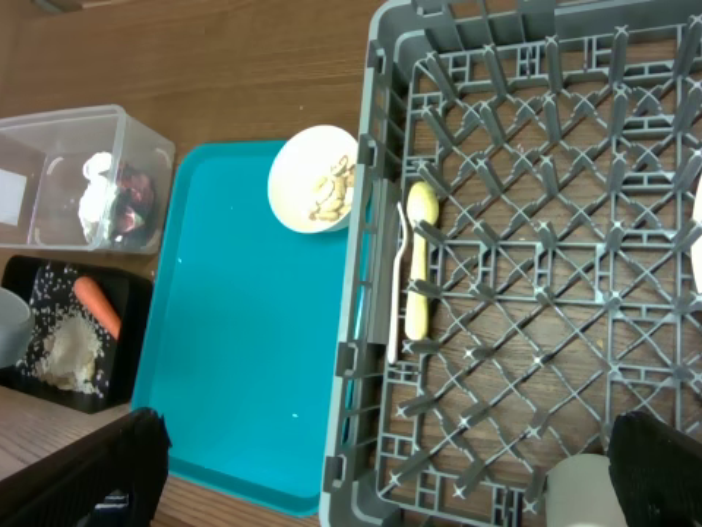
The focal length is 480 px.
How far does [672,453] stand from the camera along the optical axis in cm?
7.2

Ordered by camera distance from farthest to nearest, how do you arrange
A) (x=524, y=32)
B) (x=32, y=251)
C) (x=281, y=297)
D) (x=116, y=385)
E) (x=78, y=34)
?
1. (x=78, y=34)
2. (x=32, y=251)
3. (x=116, y=385)
4. (x=281, y=297)
5. (x=524, y=32)

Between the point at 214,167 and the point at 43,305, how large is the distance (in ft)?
1.11

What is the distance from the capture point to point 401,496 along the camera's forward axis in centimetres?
43.9

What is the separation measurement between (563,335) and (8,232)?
2.688 ft

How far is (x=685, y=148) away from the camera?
1.262 feet

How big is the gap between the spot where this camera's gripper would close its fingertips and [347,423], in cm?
33.9

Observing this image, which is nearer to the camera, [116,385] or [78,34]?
[116,385]

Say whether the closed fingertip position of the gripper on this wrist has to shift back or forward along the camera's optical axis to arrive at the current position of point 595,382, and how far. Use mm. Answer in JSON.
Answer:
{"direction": "forward", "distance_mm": 294}

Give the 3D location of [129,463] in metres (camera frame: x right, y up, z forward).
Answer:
(-0.038, -0.035, 0.085)

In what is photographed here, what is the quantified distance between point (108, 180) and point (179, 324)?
0.19m

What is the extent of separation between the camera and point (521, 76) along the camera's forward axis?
45.6 centimetres

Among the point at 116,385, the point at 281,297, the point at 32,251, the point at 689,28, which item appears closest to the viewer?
the point at 689,28

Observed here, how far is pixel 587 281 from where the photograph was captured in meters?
0.41

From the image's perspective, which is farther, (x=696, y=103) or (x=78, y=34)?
(x=78, y=34)

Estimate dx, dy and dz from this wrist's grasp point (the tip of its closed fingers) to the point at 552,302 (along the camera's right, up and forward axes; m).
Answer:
(0.175, -0.001, 0.321)

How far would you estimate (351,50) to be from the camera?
1.920 feet

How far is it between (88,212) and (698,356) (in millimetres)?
682

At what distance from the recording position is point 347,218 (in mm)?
513

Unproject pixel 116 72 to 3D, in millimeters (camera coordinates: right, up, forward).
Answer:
(-375, 307, 787)

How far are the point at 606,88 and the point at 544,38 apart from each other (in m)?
0.08

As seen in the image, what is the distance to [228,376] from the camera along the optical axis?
0.57 metres

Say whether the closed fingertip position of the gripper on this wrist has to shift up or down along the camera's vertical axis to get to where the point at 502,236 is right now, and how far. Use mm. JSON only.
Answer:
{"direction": "up", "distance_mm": 60}

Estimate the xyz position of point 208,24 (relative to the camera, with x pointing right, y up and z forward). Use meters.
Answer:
(-0.208, 0.352, 0.711)

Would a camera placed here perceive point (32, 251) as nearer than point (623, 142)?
No

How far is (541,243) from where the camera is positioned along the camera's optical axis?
1.404 ft

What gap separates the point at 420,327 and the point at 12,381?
0.62 m
